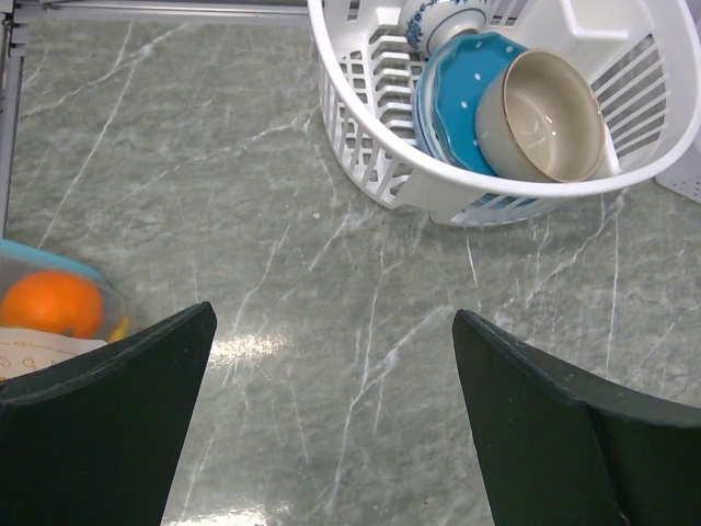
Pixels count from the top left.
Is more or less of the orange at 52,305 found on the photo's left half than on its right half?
more
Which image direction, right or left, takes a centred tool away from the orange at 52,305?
right
